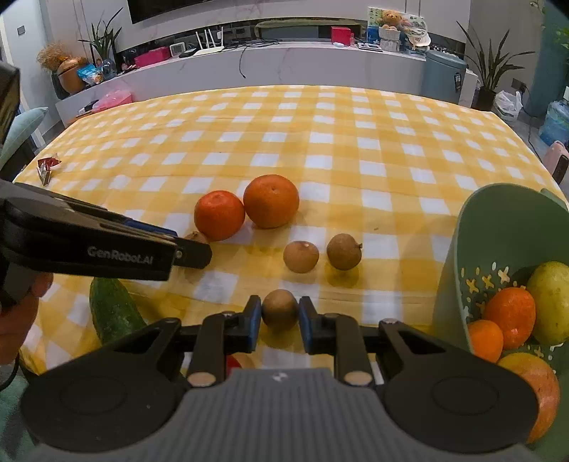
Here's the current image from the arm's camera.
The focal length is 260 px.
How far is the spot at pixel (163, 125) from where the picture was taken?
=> Its depth is about 40.5 centimetres.
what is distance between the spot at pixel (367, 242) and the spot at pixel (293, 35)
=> Around 186.2 centimetres.
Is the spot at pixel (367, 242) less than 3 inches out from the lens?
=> No
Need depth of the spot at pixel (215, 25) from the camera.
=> Depth: 139.2 centimetres.
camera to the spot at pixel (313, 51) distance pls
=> 129.8 centimetres or so.
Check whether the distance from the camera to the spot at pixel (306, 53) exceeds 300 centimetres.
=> No
